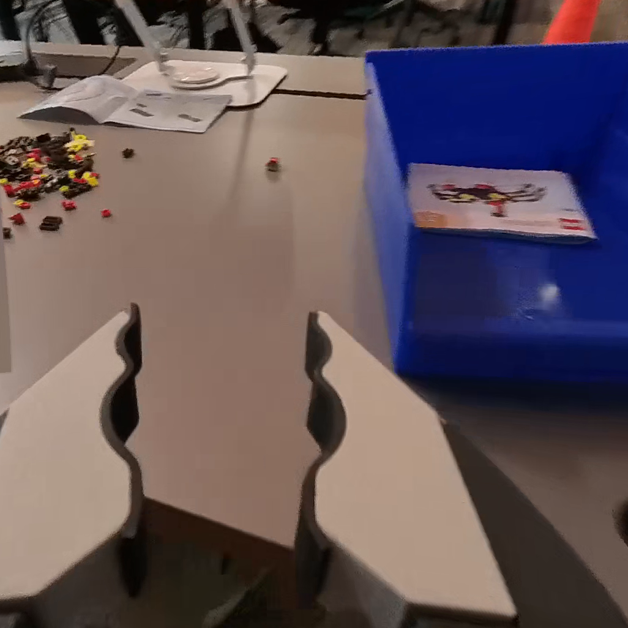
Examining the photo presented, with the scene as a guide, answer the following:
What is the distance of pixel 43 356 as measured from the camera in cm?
29.3

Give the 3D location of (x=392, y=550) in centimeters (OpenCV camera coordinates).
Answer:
(1.0, 3.3, 6.9)

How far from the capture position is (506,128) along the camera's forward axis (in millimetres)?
485

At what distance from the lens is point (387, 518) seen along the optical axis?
7.4 cm

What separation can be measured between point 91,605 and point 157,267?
33.7 centimetres

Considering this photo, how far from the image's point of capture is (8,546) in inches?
2.34

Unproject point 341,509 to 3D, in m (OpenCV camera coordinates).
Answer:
(0.004, 0.030, 0.074)

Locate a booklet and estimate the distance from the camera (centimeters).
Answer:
(497, 207), 44.4 centimeters

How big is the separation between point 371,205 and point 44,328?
286 mm

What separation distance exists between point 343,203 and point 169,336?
0.218 meters

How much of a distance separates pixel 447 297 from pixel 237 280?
148 mm

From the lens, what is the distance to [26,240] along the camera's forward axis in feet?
1.296

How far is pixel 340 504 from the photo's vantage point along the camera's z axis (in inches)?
2.95

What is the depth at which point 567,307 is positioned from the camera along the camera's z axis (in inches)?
14.17

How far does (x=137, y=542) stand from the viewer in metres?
0.067

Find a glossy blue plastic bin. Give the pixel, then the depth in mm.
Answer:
(592,341), 263 mm
